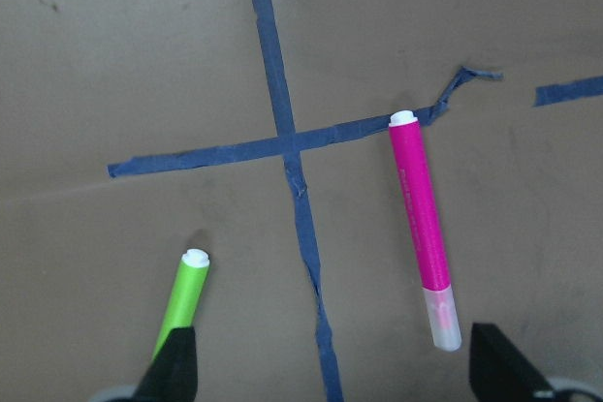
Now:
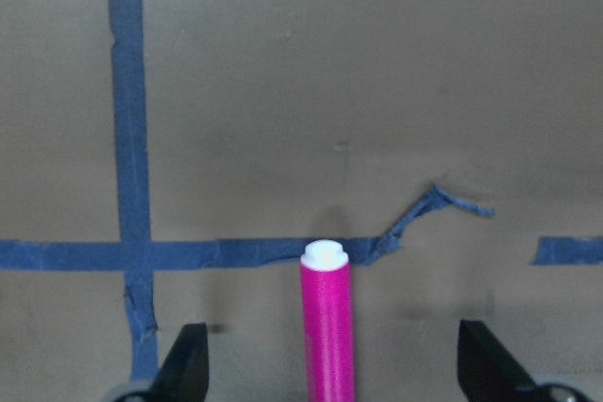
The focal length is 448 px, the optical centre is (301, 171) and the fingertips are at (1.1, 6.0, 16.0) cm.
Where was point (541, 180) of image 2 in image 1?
[530, 50]
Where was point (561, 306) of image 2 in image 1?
[559, 130]
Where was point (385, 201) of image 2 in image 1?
[433, 82]
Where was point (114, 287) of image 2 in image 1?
[278, 165]
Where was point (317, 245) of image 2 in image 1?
[397, 113]
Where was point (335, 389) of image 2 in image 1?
[425, 207]
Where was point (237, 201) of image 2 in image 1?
[343, 99]
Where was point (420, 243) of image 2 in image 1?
[460, 105]
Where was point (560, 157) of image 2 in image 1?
[539, 34]
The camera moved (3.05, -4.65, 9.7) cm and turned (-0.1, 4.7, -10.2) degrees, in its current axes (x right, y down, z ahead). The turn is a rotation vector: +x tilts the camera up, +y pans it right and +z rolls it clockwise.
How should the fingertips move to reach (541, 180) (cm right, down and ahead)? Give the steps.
In image 1: (530, 50)
Lens distortion: small
Corrected for the turn = (530, 50) rotated by (0.1, -4.7, 10.2) degrees = (503, 92)
Disparity in y = 92 − 180 = -88 px
Pixels from centre = 92 − 171 = -79 px
Depth = (focal length × move down − pixels from centre × move ahead) / disparity = (448 × (-4.65) − (-79) × 9.7) / (-88) = (-2083.2 − (-766.3)) / (-88) = -1316.9 / (-88) = 15.0 cm
Right of the camera = (x − centre x) × depth / focal length = (541 − 301) × 15.0 / 448 = 8.0 cm
Down from the camera = (y − centre y) × depth / focal length = (180 − 171) × 15.0 / 448 = 0.3 cm
Offset = (right, down, depth) − fingertips = (8.0, 0.3, 15.0) − (1.1, 6.0, 16.0) = (6.9, -5.7, -1.0) cm
If I closed now, would that point be between the fingertips? no
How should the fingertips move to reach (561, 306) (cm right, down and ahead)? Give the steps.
In image 1: (559, 130)
Lens distortion: small
Corrected for the turn = (559, 130) rotated by (0.1, -4.7, 10.2) degrees = (515, 172)
Disparity in y = 172 − 306 = -134 px
Pixels from centre = 172 − 171 = 1 px
Depth = (focal length × move down − pixels from centre × move ahead) / disparity = (448 × (-4.65) − 1 × 9.7) / (-134) = (-2083.2 − 9.7) / (-134) = -2092.9 / (-134) = 15.6 cm
Right of the camera = (x − centre x) × depth / focal length = (561 − 301) × 15.6 / 448 = 9.1 cm
Down from the camera = (y − centre y) × depth / focal length = (306 − 171) × 15.6 / 448 = 4.7 cm
Offset = (right, down, depth) − fingertips = (9.1, 4.7, 15.6) − (1.1, 6.0, 16.0) = (8.0, -1.3, -0.4) cm
If I closed now, would that point be between the fingertips? no
